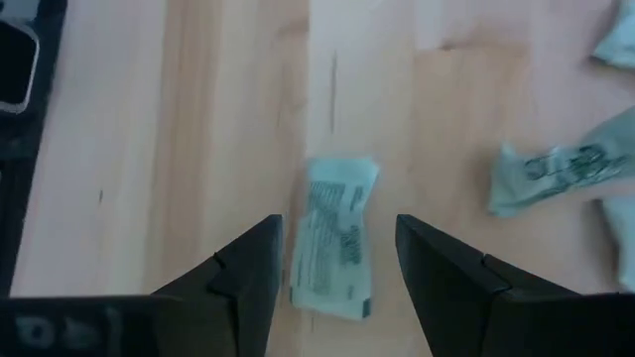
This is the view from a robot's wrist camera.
- need the TCP aimed at the pale green packet at <331, 284>, camera frame up or down?
A. down
B. up
- A. down
- What lateral offset do the fingertips have to make up to be aligned with the pale green packet at <331, 284> (cm)?
- Left by 0.5 cm
- What distance separates the pale green packet at <331, 284> from the camera?
A. 16.9 cm
B. 11.6 cm
C. 8.0 cm
D. 24.6 cm
- B. 11.6 cm
